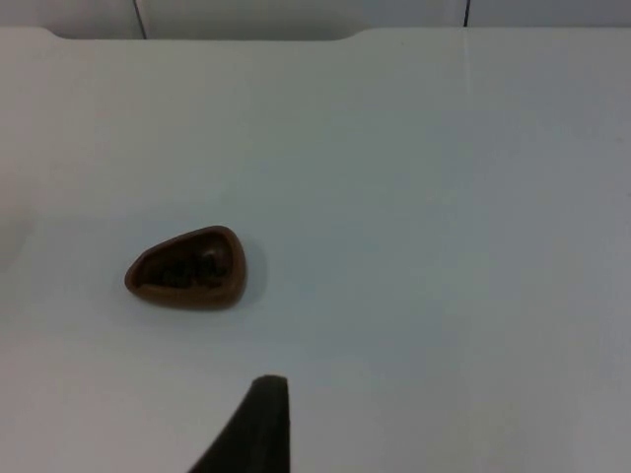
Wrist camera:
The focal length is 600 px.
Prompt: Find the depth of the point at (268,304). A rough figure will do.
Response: 47 cm.

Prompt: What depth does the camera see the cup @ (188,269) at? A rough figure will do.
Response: 49 cm.

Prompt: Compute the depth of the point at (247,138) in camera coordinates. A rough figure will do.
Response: 61 cm.

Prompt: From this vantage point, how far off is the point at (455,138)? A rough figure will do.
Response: 59 cm.

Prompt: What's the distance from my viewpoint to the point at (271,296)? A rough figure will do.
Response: 48 cm.

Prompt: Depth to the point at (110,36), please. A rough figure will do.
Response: 77 cm.

